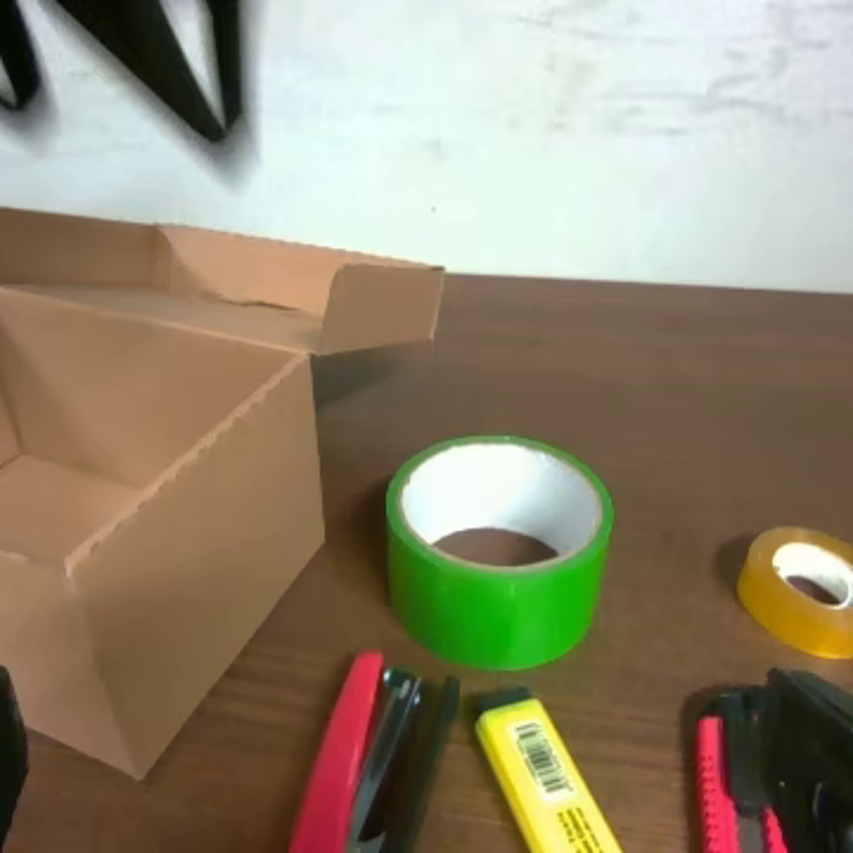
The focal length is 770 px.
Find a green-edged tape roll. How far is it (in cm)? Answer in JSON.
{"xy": [501, 617], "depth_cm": 28.0}
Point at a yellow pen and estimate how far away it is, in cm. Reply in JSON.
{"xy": [558, 816], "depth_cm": 23.2}
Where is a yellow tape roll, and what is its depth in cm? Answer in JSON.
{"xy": [799, 560], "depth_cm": 32.5}
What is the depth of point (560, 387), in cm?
47.3
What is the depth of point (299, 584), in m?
0.337
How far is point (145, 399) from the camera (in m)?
0.357
